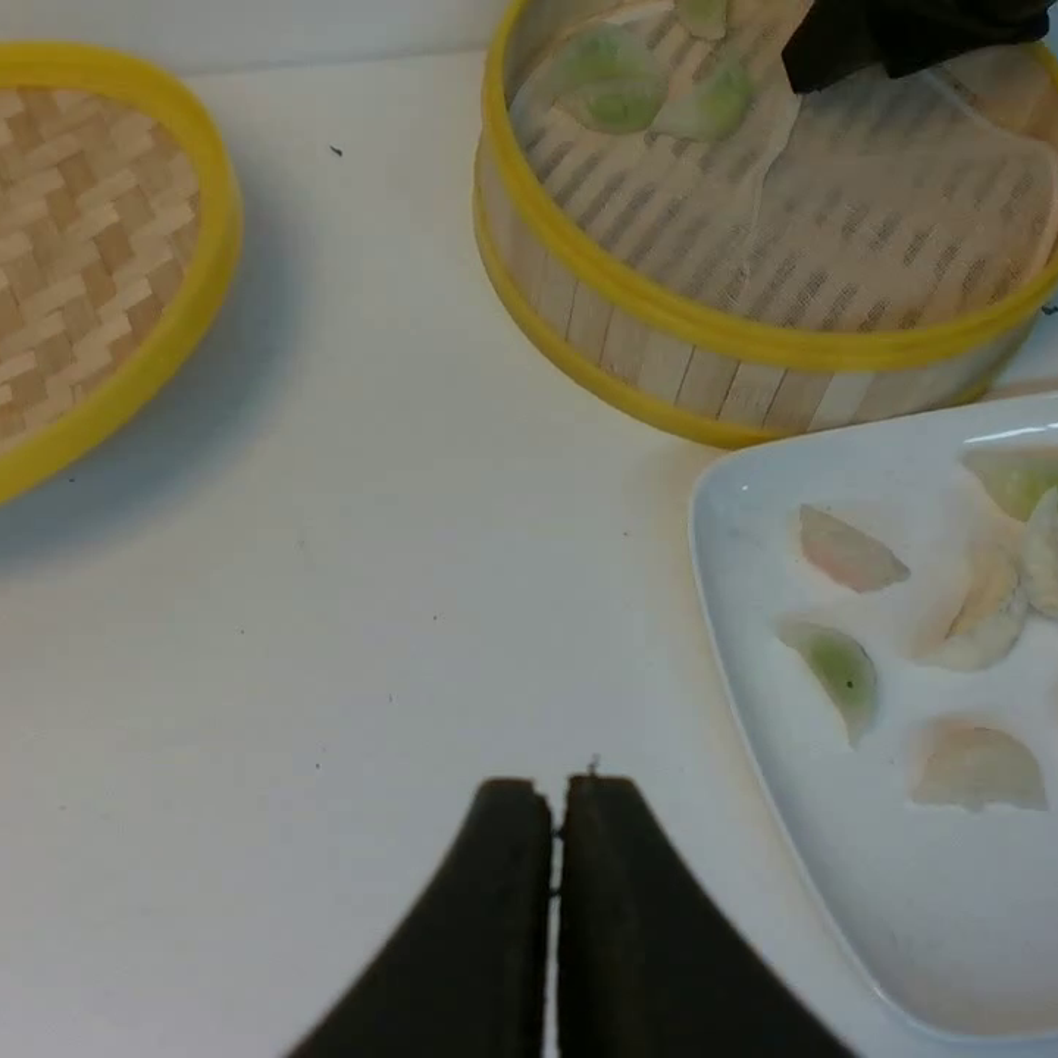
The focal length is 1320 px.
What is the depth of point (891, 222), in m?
0.59
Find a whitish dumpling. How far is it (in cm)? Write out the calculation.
Location: (980, 769)
Edges: (924, 760), (1041, 775)
Size in the image = √((1041 - 924)² + (775 - 760)²) = 118 px
Actual size ≈ 4.3 cm
Distance from the camera = focal length × actual size / size in the image = 1320 × 4.3 / 118 = 48.1 cm
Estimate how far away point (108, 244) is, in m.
0.51
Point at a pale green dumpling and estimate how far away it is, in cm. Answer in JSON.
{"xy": [700, 115], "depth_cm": 60.8}
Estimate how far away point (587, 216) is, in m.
0.57
